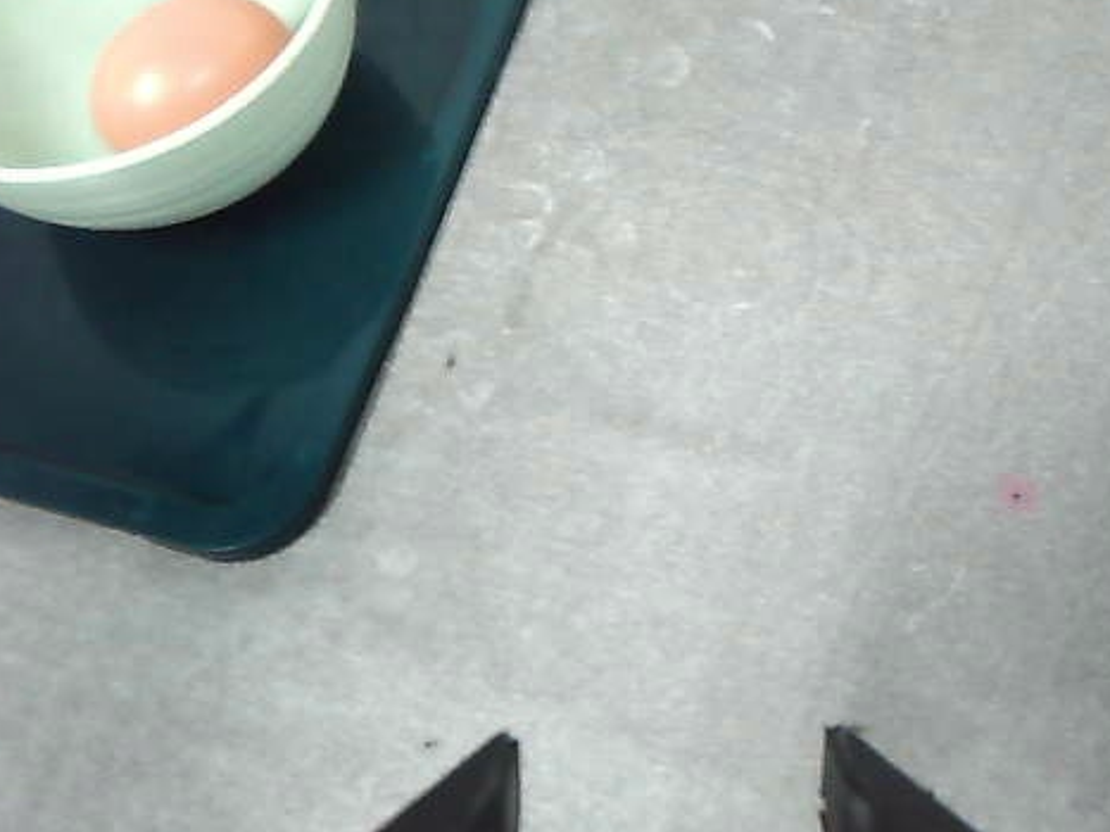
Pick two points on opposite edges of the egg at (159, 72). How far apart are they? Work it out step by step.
Actual span ≈ 6.0 cm
Endpoints: (92, 117), (261, 5)
Span in the image = √((261 − 92)² + (117 − 5)²) = 203 px
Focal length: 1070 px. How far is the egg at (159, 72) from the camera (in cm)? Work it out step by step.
Depth = focal length × actual span / span in the image = 1070 × 6.0 / 203 = 31.6 cm
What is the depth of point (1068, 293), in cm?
30.2
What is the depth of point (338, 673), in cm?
27.5
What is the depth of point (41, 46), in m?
0.318
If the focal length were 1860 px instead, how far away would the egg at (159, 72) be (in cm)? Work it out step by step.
Depth = focal length × actual span / span in the image = 1860 × 6.0 / 203 = 55.0 cm
